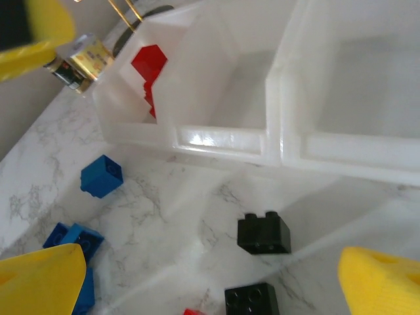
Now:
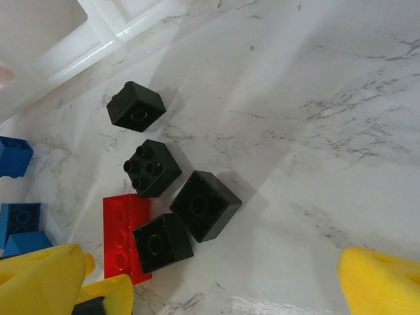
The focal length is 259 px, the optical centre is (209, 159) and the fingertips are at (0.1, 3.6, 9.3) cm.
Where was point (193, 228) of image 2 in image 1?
out of view
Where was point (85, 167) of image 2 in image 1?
[169, 241]
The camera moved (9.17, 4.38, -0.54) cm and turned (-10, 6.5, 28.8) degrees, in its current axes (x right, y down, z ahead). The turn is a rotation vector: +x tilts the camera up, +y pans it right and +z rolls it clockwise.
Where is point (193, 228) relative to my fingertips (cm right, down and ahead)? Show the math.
In image 1: out of view, so can't triangulate
Depth ≈ 15.7 cm
Right of the camera = (x - centre x) * depth / focal length = (193 - 209) * 15.7 / 259 = -1.0 cm
Down from the camera = (y - centre y) * depth / focal length = (228 - 159) * 15.7 / 259 = 4.2 cm
From the fingertips = (right, down, depth) - fingertips = (-1.0, 4.2, 15.7) - (0.1, 3.6, 9.3) = (-1.1, 0.6, 6.4) cm
If I closed now, would that point be between the fingertips? no
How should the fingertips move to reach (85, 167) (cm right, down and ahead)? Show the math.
In image 1: (169, 241)
Lens distortion: small
Corrected for the turn = (169, 241) rotated by (10, -6.5, -28.8) degrees = (175, 212)
Disparity in x = 175 - 85 = 90 px
Pixels from centre = 175 - 209 = -34 px
Depth = (focal length * move right - pixels from centre * move ahead) / disparity = (259 * 9.17 - (-34) * (-0.54)) / 90 = (2375.03 - 18.36) / 90 = 2356.67 / 90 = 26.2 cm
Right of the camera ≈ -12.7 cm
Down from the camera ≈ 0.8 cm
From the fingertips = (right, down, depth) - fingertips = (-12.7, 0.8, 26.2) - (0.1, 3.6, 9.3) = (-12.8, -2.8, 16.9) cm
If I closed now, would that point be between the fingertips? no
